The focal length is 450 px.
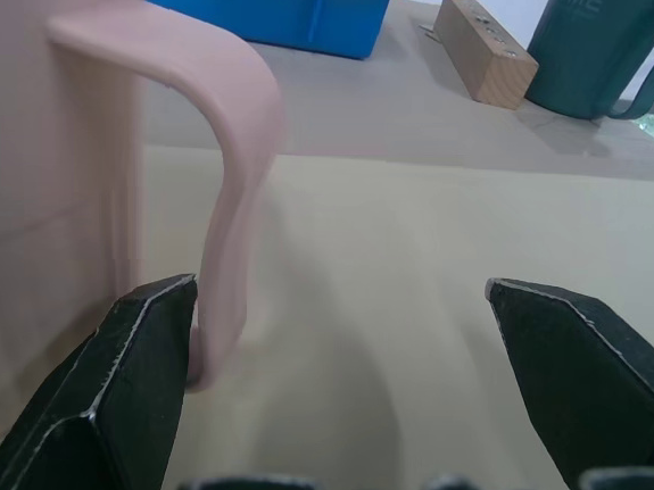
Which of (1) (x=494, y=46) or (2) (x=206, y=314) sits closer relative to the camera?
(2) (x=206, y=314)

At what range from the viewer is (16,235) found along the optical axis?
0.226ft

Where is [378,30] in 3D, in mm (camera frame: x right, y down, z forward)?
(37, -157, 327)

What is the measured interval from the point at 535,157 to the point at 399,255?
16.3 centimetres

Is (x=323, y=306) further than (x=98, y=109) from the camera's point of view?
Yes

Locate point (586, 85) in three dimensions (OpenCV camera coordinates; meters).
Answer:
(0.188, -0.116, 0.329)

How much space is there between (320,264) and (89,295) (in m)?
0.08

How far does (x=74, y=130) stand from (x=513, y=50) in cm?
33.6

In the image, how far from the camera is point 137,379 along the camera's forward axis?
64 millimetres

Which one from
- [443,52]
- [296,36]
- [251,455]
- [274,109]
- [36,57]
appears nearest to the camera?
[36,57]

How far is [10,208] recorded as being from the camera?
0.216ft

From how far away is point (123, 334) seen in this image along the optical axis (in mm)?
65

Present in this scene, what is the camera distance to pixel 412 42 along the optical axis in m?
0.40

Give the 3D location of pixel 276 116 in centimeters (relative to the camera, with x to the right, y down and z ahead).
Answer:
(-0.9, -2.3, 8.1)

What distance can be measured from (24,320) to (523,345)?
0.310ft

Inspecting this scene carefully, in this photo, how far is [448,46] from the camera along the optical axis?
395 mm

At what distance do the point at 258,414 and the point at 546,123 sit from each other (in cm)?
31.1

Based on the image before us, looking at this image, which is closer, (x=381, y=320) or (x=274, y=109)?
(x=274, y=109)

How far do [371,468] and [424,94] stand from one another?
26.7cm

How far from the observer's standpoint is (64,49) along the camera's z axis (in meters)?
0.06

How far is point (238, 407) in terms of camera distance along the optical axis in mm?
107

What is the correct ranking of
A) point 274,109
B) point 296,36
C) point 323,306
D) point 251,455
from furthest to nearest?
point 296,36 → point 323,306 → point 251,455 → point 274,109

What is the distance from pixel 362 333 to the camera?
134mm
